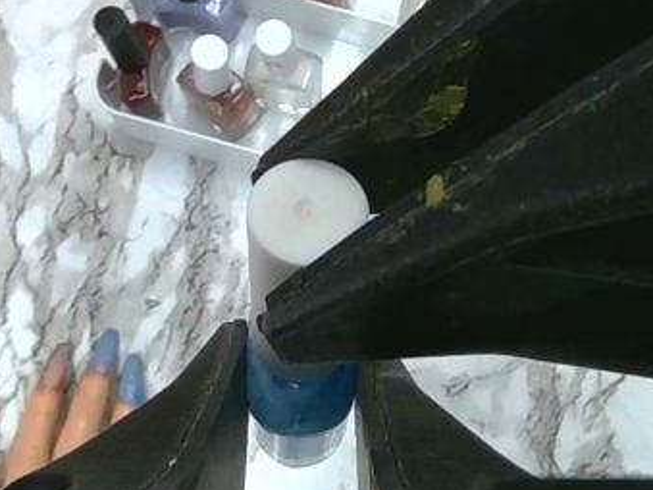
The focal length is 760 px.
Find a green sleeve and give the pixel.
I can't see the green sleeve here.
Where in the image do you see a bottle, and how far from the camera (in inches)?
(297, 409), 5 inches
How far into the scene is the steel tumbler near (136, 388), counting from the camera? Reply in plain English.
I can't spot any steel tumbler.
